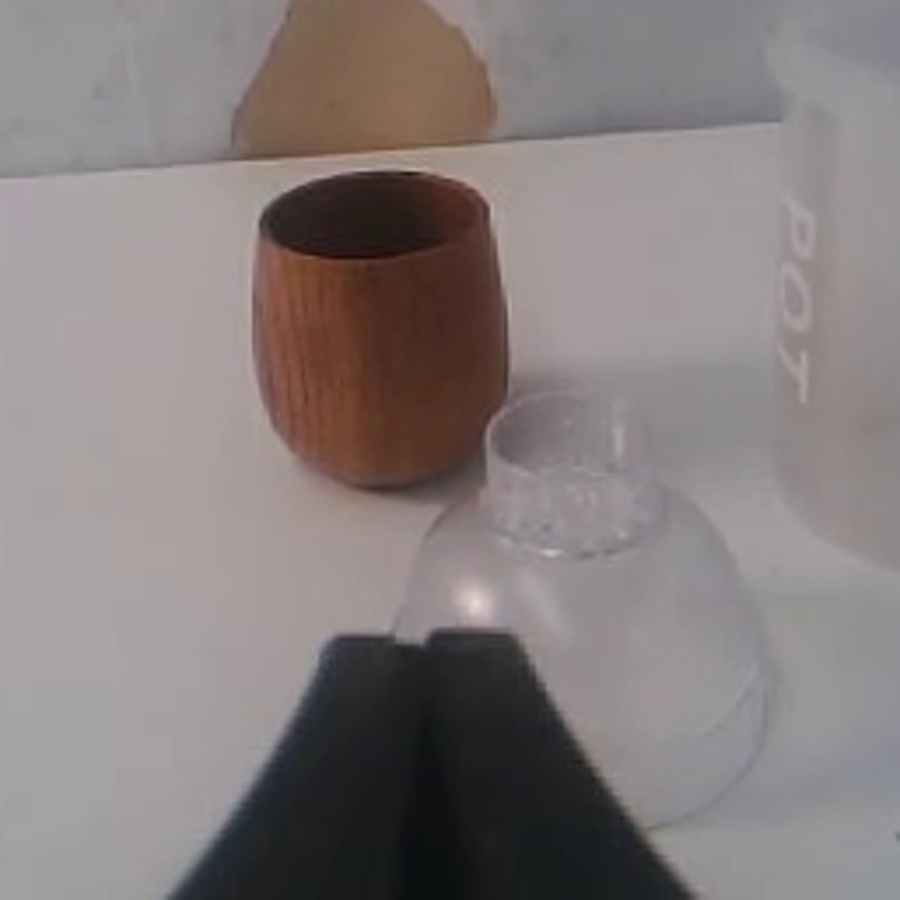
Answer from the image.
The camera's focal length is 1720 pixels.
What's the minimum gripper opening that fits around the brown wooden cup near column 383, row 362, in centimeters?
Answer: Approximately 7.2 centimeters.
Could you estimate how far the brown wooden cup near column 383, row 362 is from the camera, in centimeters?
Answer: Approximately 47.4 centimeters.
